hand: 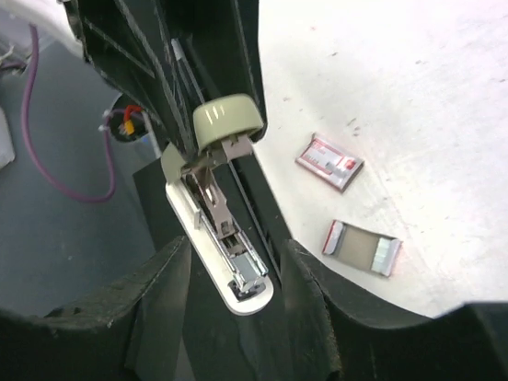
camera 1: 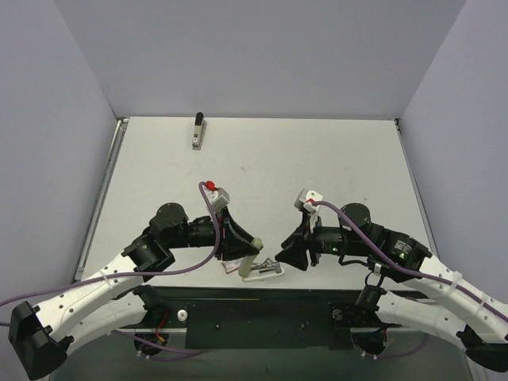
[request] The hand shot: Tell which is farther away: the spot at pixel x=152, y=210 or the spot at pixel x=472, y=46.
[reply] The spot at pixel x=152, y=210.
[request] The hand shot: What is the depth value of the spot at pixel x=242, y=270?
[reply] 0.208 meters.
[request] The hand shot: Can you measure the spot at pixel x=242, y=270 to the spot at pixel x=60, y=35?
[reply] 0.367 meters.
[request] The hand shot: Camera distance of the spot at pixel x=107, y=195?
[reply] 0.515 meters.
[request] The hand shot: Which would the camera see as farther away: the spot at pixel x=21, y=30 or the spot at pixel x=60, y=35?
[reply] The spot at pixel x=21, y=30.
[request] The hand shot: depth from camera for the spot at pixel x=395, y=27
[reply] 0.438 meters.
